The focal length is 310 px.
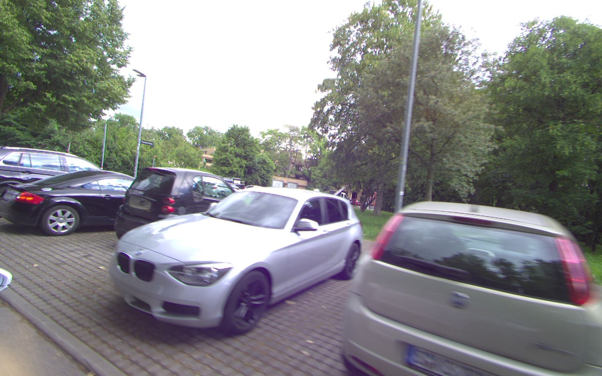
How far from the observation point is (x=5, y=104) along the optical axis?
13.1 meters

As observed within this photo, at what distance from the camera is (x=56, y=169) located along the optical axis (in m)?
8.24

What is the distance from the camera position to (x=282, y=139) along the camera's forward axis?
75598 mm

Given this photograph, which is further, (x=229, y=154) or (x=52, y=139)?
(x=229, y=154)

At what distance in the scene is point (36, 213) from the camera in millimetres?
5818

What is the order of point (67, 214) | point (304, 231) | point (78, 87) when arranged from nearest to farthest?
point (304, 231) → point (67, 214) → point (78, 87)

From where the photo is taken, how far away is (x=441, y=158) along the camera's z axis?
12584mm

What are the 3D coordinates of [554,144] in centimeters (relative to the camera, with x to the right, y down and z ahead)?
(1164, -229, 1431)

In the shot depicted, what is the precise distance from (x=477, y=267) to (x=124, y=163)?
3777cm

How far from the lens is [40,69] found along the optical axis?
1034cm

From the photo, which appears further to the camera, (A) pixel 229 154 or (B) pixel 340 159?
(A) pixel 229 154

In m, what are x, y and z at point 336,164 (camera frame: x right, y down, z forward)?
(2.66, -2.41, 24.12)

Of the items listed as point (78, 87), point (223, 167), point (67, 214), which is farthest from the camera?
point (223, 167)

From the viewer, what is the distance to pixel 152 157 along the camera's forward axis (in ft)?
122

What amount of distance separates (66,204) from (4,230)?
1249mm

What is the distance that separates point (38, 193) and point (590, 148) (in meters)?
19.2

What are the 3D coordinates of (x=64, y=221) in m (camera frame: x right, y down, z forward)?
(-4.77, 0.48, 6.20)

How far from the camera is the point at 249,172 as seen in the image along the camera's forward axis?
162 feet

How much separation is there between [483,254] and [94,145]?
37485 mm

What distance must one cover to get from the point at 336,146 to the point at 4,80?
20.9 meters

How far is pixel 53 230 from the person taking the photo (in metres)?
6.03

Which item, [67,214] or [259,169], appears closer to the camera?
[67,214]

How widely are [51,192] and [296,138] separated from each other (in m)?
66.1
